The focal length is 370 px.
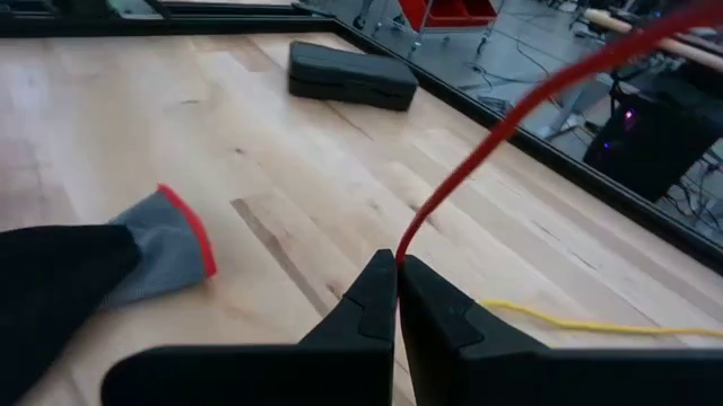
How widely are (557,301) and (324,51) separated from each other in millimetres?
382

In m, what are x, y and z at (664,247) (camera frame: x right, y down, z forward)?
(0.314, 0.044, 0.377)

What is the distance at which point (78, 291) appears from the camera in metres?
0.186

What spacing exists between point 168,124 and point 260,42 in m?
0.261

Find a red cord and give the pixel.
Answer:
(514, 118)

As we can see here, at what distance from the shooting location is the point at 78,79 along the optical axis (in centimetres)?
35.6

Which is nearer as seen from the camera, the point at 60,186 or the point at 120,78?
the point at 60,186

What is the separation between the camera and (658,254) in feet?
1.194

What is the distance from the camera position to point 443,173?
381 millimetres

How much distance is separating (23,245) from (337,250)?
18.0 cm

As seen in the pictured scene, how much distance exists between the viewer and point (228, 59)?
0.468m

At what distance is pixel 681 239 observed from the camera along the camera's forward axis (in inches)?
14.88

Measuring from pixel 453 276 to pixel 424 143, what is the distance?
0.193 metres

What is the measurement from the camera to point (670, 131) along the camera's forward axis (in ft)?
6.464

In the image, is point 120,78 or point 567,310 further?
point 120,78

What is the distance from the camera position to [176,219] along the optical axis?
0.736 ft

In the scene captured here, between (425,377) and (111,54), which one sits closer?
(425,377)

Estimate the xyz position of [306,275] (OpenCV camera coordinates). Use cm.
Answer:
(-3.8, 4.7, 24.5)
